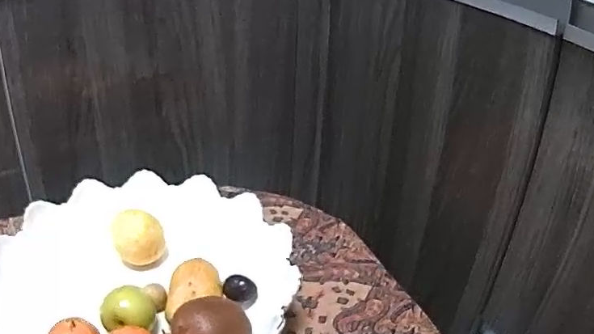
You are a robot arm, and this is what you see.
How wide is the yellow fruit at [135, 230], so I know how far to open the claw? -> 5.0 cm
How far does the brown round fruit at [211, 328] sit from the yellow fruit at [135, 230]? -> 15.6 cm
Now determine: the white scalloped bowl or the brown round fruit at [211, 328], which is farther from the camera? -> the white scalloped bowl
